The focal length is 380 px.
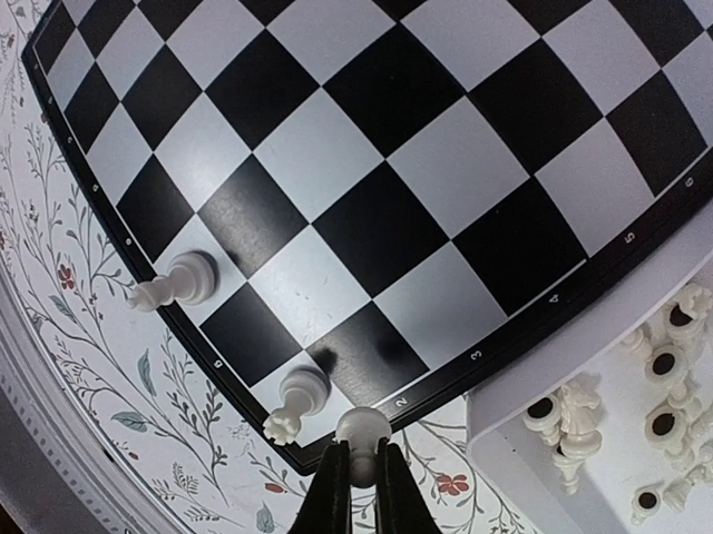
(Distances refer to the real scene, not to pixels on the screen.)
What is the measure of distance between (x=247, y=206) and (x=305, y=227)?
2.2 cm

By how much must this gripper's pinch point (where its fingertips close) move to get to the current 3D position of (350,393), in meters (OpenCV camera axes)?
(-0.004, -0.006, 0.039)

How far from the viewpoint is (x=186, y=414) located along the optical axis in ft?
0.572

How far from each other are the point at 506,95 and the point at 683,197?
71 mm

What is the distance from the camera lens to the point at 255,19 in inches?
4.33

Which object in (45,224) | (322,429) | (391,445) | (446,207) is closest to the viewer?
(391,445)

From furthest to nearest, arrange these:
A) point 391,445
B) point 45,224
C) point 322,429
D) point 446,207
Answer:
point 45,224, point 322,429, point 446,207, point 391,445

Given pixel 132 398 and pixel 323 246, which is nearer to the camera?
pixel 323 246

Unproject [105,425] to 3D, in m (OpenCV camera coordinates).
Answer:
(-0.166, 0.106, 0.196)

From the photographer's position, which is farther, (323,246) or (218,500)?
(218,500)

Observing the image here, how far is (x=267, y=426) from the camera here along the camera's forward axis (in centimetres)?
11.0

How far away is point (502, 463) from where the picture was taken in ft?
0.390

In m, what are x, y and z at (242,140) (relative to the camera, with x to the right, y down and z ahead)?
(-0.039, -0.042, 0.120)

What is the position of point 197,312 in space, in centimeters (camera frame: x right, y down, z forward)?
(-6.2, 1.8, 13.8)

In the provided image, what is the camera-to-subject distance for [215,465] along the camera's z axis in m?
0.179

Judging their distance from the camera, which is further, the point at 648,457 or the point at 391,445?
the point at 648,457

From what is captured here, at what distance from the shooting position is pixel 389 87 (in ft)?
0.352

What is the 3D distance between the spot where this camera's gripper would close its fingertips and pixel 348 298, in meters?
0.052

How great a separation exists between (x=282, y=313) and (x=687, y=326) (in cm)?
14.9

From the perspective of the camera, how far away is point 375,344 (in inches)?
4.95

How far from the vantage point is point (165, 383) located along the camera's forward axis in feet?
0.568

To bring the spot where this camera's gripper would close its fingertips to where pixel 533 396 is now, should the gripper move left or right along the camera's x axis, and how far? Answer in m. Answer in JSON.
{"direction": "right", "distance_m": 0.049}

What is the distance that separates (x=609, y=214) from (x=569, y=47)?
54 mm

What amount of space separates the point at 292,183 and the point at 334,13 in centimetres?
5.9

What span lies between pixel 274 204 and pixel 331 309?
0.040 metres

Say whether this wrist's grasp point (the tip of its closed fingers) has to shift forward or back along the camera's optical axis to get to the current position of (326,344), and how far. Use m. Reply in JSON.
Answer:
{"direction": "forward", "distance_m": 0.036}

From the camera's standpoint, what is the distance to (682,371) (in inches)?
4.04
